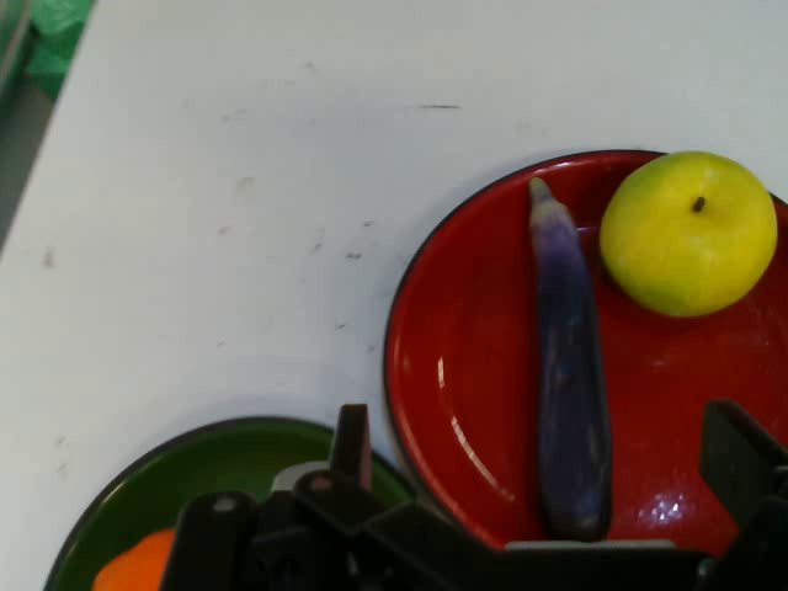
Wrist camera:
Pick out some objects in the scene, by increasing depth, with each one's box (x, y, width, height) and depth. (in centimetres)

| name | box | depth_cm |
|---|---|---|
| yellow green apple | [600, 151, 177, 165] | 36.3 |
| purple eggplant | [529, 179, 83, 362] | 36.5 |
| green plate | [44, 417, 368, 174] | 41.6 |
| red plate | [384, 150, 404, 404] | 43.0 |

